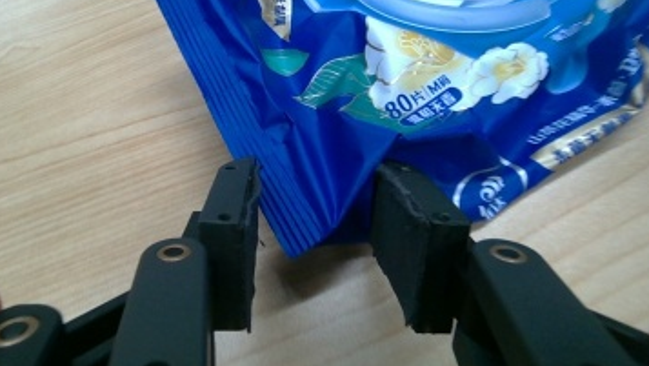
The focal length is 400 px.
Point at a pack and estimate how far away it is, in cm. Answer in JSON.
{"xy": [319, 203], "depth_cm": 9.4}
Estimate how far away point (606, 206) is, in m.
0.117
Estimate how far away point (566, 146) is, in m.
0.119
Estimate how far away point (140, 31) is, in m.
0.181
